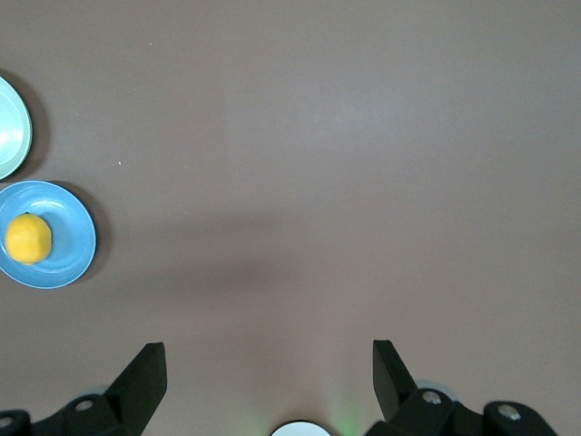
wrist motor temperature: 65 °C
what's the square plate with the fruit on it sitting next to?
That plate is round, not square, and it's next to another plate at the left edge.

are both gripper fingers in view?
Yes, both are visible.

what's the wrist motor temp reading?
65 °C

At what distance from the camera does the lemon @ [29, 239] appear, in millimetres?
585 millimeters

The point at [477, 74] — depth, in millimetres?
595 millimeters

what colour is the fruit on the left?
The fruit is yellow.

